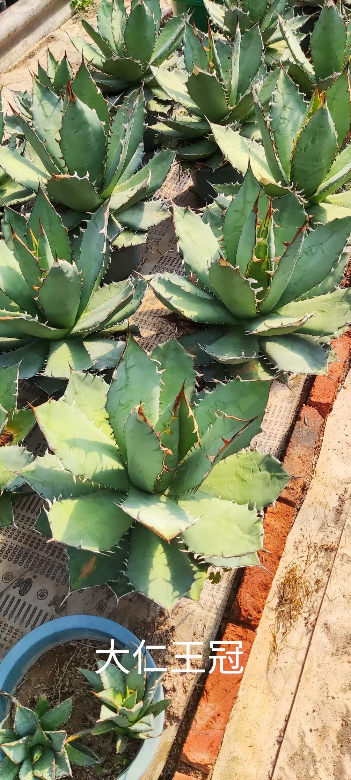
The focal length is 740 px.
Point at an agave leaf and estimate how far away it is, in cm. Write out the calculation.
Position in the image: (132, 389)
Edge pixels: (125, 461), (140, 347)
Size in pixels = √((140 − 125)² + (461 − 347)²) = 115 px
True size ≈ 16.0 cm
Distance = focal length × true size ÷ size in pixels = 740 × 16.0 ÷ 115 = 103.0 cm
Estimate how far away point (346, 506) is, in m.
1.412
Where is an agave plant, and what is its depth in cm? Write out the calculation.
Position in the image: (152, 474)
Edge pixels: (0, 455), (281, 488)
Size in pixels = √((281 − 0)² + (488 − 455)²) = 283 px
True size ≈ 38.8 cm
Distance = focal length × true size ÷ size in pixels = 740 × 38.8 ÷ 283 = 101.5 cm
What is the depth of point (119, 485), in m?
1.033
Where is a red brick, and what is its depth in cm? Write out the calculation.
Position in the image: (216, 707)
Edge pixels: (196, 767), (244, 628)
Size in pixels = √((244 − 196)² + (767 − 628)²) = 147 px
True size ≈ 22.0 cm
Distance = focal length × true size ÷ size in pixels = 740 × 22.0 ÷ 147 = 110.7 cm
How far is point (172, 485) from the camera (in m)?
1.039
